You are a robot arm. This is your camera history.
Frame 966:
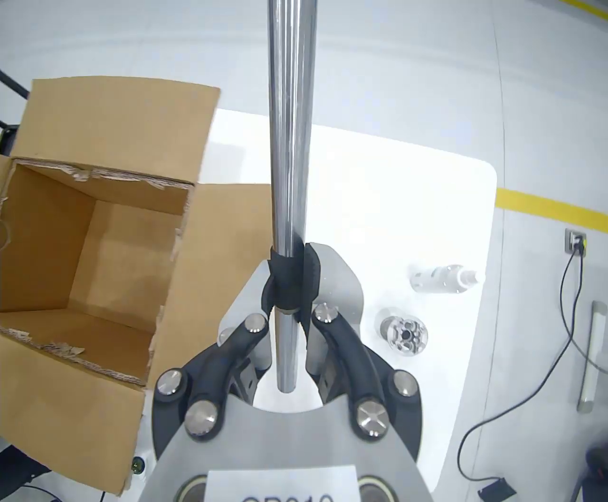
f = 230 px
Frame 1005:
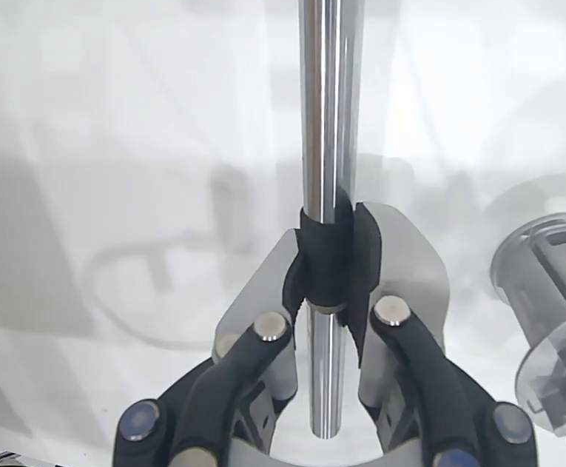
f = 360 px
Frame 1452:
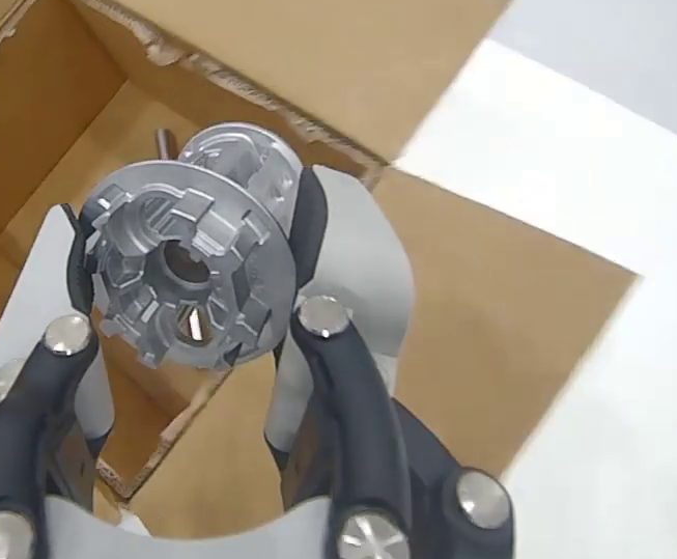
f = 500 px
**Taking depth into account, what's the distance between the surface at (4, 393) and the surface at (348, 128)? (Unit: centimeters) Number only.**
23.8

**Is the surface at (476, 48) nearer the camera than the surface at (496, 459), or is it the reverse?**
surface at (496, 459)

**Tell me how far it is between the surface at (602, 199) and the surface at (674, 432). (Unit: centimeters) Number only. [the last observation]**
16.7

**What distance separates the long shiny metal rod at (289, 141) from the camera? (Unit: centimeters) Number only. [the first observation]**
8.5

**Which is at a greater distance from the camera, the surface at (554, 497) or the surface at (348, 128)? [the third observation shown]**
surface at (554, 497)

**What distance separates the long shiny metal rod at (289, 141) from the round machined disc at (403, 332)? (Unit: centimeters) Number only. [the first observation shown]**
34.1

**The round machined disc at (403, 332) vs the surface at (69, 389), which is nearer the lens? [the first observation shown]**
surface at (69, 389)

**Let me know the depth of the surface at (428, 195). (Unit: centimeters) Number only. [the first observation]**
39.9

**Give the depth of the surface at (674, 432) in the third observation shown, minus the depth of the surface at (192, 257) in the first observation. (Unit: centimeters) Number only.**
18.6

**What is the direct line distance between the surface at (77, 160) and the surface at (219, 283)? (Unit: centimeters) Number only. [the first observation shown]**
25.4

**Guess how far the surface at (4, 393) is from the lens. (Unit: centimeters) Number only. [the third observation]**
7.3

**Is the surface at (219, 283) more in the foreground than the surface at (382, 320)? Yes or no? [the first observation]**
yes

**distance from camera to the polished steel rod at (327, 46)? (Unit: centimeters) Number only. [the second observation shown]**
8.4

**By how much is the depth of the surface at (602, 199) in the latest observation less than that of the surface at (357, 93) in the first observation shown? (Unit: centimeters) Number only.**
68.2

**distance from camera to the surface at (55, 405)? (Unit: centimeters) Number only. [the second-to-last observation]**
26.9

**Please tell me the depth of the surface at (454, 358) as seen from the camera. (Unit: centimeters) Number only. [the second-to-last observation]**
16.3

